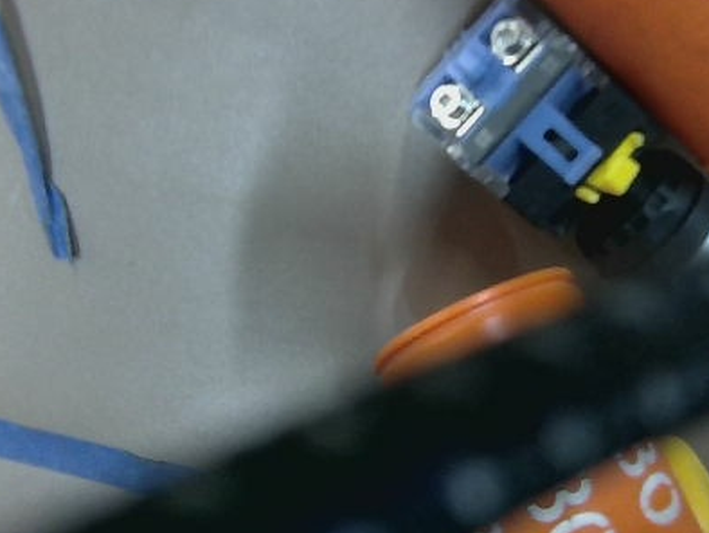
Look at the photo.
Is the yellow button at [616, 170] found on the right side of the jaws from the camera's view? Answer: Yes
